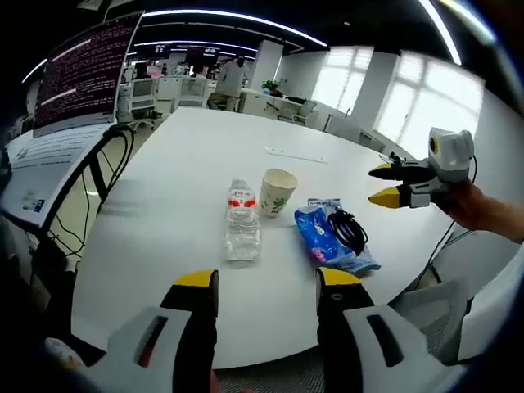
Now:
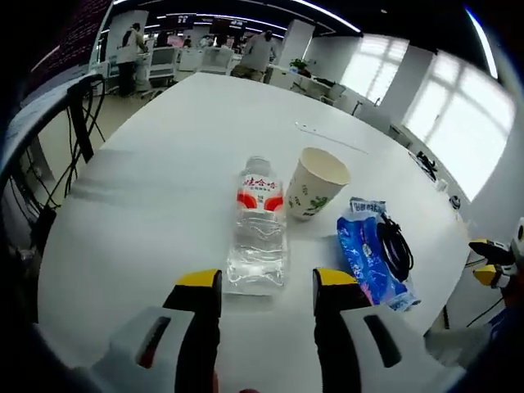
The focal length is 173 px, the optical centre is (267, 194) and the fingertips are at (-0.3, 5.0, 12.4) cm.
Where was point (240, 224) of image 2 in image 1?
[230, 219]
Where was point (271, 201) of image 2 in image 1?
[248, 202]
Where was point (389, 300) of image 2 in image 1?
[340, 260]
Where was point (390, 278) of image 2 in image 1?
[341, 247]
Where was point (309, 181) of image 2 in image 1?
[271, 190]
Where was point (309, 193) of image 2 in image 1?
[272, 197]
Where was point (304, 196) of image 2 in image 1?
[269, 199]
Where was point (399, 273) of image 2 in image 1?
[354, 246]
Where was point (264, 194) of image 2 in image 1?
[243, 199]
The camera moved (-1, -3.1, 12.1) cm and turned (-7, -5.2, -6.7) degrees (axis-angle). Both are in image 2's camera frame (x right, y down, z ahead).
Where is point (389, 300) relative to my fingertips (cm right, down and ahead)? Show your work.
Same point in image 1: (340, 260)
Lens distortion: too large to triangulate
Depth ~ 13.4 cm
Right of the camera ~ 14.1 cm
Down from the camera ~ 12.2 cm
Offset = (right, down, depth) - fingertips = (14.1, 12.2, 13.4) - (-0.3, 5.0, 12.4) = (14.4, 7.2, 1.0) cm
Between the fingers? no
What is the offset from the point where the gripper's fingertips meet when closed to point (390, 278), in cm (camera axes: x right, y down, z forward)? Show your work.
Same point in image 1: (341, 247)
Lens distortion: too large to triangulate
Depth ~ 16.3 cm
Right of the camera ~ 16.0 cm
Down from the camera ~ 10.9 cm
Offset = (right, down, depth) - fingertips = (16.0, 10.9, 16.3) - (-0.3, 5.0, 12.4) = (16.3, 5.9, 3.9) cm
Between the fingers? no
